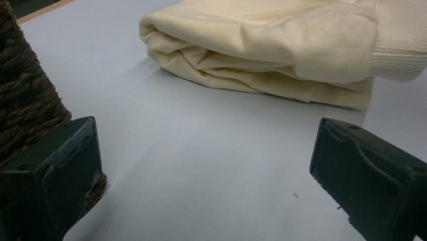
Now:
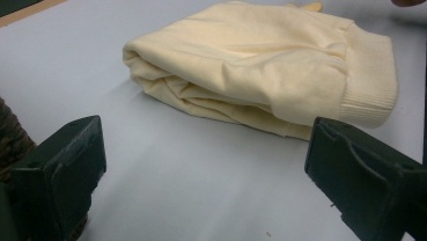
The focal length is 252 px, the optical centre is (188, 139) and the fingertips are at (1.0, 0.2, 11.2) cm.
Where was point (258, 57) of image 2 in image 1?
[278, 20]
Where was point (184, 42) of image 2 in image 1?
[201, 12]
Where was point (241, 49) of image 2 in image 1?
[259, 17]
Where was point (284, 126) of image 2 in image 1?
[307, 91]
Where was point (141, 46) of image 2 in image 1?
[158, 18]
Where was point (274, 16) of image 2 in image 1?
out of view
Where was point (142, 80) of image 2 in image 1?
[159, 54]
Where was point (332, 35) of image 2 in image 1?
out of view
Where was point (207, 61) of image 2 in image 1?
[225, 25]
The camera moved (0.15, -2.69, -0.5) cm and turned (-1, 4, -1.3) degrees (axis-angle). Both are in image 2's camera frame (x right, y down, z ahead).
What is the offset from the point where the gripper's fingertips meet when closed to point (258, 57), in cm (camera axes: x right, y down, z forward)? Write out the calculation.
Same point in image 1: (278, 20)
Lens distortion: small
Without the rotation = (278, 20) rotated by (1, -4, 1.3) degrees = (262, 19)
Shift in y = 19 - 57 = -38 px
Pixels from centre = 19 - 139 = -120 px
Depth = (focal length × move down - pixels from centre × move ahead) / shift = (252 × (-2.69) - (-120) × (-0.5)) / (-38) = (-677.88 - 60) / (-38) = -737.88 / (-38) = 19.4 cm
Right of the camera = (x - centre x) × depth / focal length = (258 - 188) × 19.4 / 252 = 5.4 cm
Down from the camera = (y - centre y) × depth / focal length = (57 - 139) × 19.4 / 252 = -6.3 cm
Offset = (right, down, depth) - fingertips = (5.4, -6.3, 19.4) - (1.0, 0.2, 11.2) = (4.4, -6.5, 8.2) cm
Between the fingers? no
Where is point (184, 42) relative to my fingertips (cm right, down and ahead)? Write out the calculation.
Same point in image 1: (201, 12)
Lens distortion: small
Without the rotation = (201, 12) rotated by (1, -4, 1.3) degrees = (186, 7)
Shift in y = 7 - 42 = -35 px
Pixels from centre = 7 - 139 = -132 px
Depth = (focal length × move down - pixels from centre × move ahead) / shift = (252 × (-2.69) - (-132) × (-0.5)) / (-35) = (-677.88 - 66) / (-35) = -743.88 / (-35) = 21.3 cm
Right of the camera = (x - centre x) × depth / focal length = (184 - 188) × 21.3 / 252 = -0.3 cm
Down from the camera = (y - centre y) × depth / focal length = (42 - 139) × 21.3 / 252 = -8.2 cm
Offset = (right, down, depth) - fingertips = (-0.3, -8.2, 21.3) - (1.0, 0.2, 11.2) = (-1.3, -8.4, 10.1) cm
Between the fingers? no
